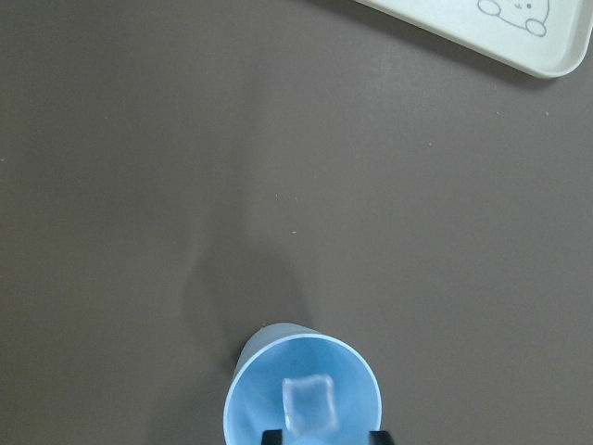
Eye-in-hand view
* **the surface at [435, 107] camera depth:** 31 cm
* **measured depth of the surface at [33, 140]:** 26 cm
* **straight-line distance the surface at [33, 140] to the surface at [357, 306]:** 23 cm
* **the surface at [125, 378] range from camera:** 27 cm
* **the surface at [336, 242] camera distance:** 29 cm
